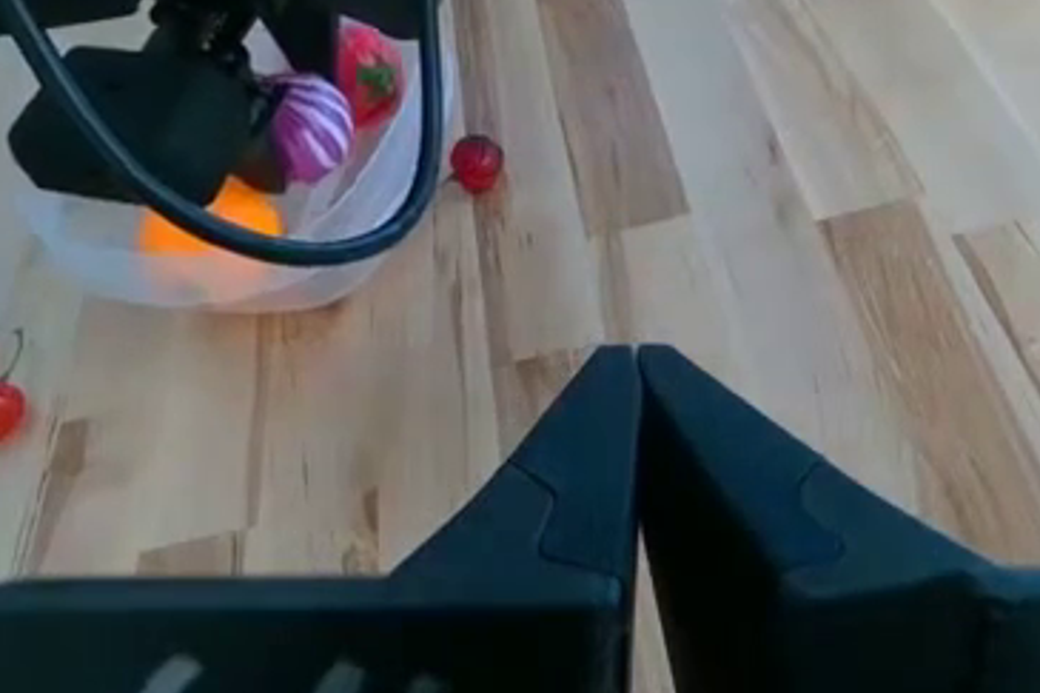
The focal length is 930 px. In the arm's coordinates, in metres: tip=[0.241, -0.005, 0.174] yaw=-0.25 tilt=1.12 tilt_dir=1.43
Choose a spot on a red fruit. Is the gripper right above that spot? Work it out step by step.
Red fruit: pixel (477, 161)
Going straight down, the gripper lands: below the picture
Offset right in the picture ≈ -0.081 m
Offset up in the picture ≈ 0.230 m
Picture right, in the arm's axes = (cos(yaw), sin(yaw)) = (cos(-0.25), sin(-0.25)) = (0.969, -0.247)
Picture up, in the arm's axes = (-sin(yaw), cos(yaw)) = (0.247, 0.969)
Move = offset right · picture right + offset up · picture up = -0.081 · (0.969, -0.247) + 0.230 · (0.247, 0.969) = (-0.022, 0.243) m
Goal = tip + move = (0.241, -0.005) + (-0.022, 0.243) = (0.219, 0.238) m
Distance to move = √((-0.022)² + 0.243²) = 0.244 m
Lined up (within 0.02 m)? 0.244 ≥ 0.02, so no
